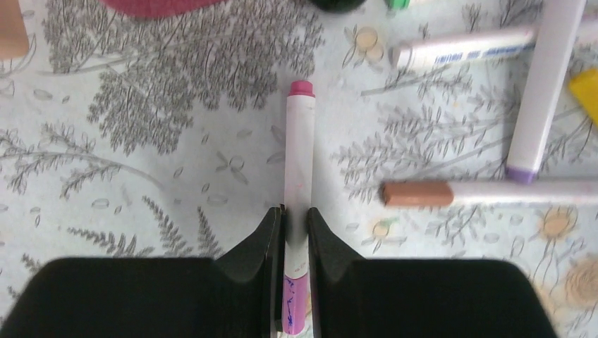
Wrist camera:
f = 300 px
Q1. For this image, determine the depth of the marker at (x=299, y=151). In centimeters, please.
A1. 14.2 cm from the camera.

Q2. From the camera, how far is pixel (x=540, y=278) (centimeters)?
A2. Its depth is about 15.6 cm.

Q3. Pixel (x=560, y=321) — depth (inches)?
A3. Looks like 6.3 in.

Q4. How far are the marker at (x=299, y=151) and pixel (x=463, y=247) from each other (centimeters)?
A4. The distance is about 9.8 cm.

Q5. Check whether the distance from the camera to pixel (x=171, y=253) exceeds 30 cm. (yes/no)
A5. no

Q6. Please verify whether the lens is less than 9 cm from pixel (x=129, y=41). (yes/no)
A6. no

